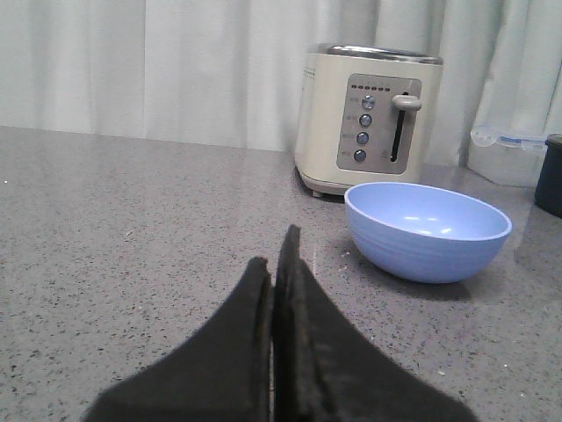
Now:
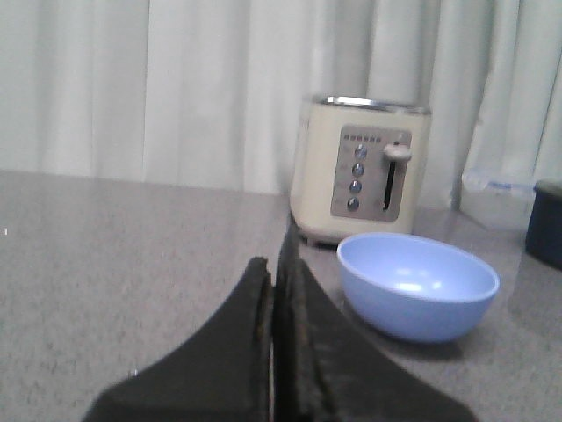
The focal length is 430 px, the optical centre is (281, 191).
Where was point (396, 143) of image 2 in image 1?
[405, 93]
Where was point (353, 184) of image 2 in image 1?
[360, 135]
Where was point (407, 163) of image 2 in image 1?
[416, 113]
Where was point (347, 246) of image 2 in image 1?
[354, 192]
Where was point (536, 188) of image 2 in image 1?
[547, 141]
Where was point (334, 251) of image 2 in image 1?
[341, 200]
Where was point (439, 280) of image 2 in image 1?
[450, 223]
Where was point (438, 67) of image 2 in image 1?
[449, 17]
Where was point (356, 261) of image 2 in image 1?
[364, 206]
